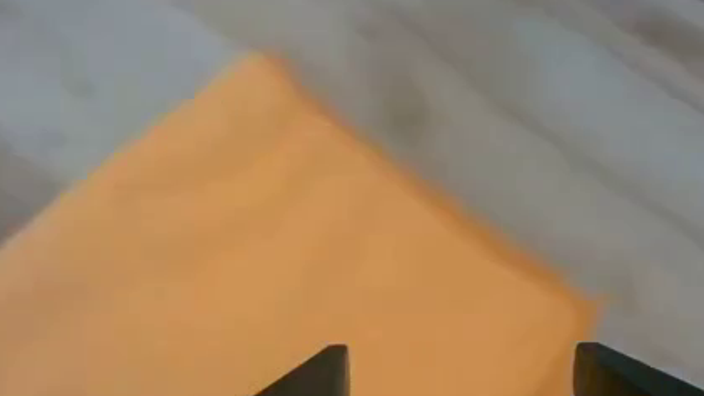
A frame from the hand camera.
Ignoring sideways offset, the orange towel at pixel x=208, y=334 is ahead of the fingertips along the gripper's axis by 8.1 cm.
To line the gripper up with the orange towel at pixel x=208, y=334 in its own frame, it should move 8.4 cm to the left and 3.6 cm down.
